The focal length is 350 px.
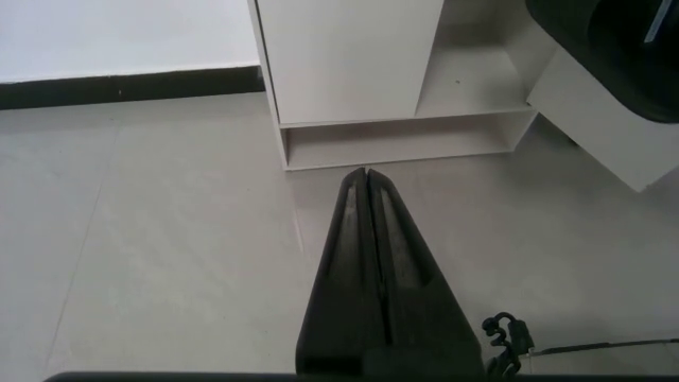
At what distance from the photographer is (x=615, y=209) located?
74.2 centimetres

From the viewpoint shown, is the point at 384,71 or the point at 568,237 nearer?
the point at 384,71

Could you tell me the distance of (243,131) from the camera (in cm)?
84.1

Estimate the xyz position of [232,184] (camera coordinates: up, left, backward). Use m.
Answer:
(0.023, 0.224, -0.765)

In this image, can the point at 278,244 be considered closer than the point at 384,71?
No

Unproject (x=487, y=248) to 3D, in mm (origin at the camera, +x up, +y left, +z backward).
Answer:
(-109, -306, -693)

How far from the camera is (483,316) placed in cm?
62.0

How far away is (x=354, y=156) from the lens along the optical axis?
782 mm

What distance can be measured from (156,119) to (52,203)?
286 mm

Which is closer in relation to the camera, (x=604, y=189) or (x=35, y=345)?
(x=35, y=345)

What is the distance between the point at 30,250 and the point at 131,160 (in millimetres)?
256

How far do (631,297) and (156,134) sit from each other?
1061 millimetres

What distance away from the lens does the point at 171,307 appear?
2.053ft

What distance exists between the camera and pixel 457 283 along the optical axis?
65.5cm

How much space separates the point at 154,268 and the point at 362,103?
1.642 ft

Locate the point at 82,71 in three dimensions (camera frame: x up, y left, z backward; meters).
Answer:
(0.290, 0.596, -0.818)

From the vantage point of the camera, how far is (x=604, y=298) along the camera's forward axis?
2.102 ft

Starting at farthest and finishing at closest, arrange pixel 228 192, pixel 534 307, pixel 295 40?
pixel 228 192
pixel 534 307
pixel 295 40

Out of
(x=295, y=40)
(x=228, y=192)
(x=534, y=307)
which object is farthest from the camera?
(x=228, y=192)

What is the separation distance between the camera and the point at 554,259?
68.2 centimetres

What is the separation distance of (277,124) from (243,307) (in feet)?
1.11

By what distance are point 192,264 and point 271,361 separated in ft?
0.78

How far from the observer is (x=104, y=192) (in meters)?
0.75
